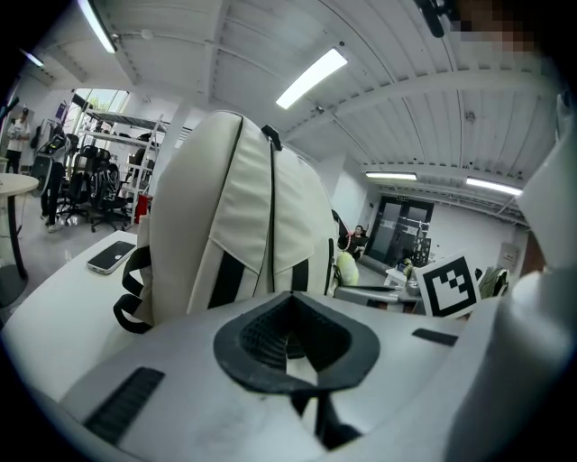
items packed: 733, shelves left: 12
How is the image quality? Brightly lit, slightly soft, with fisheye distortion
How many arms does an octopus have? Eight arms
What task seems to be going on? The gripper seems to be approaching the white bag on the table, perhaps to handle it.
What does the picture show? A fisheye view from a gripper shows a white and black bag standing on a white table with a phone nearby, in a large room with office chairs, shelves and a few people in the background.
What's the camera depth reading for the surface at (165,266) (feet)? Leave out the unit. 0.4
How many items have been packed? 733 items have been packed.
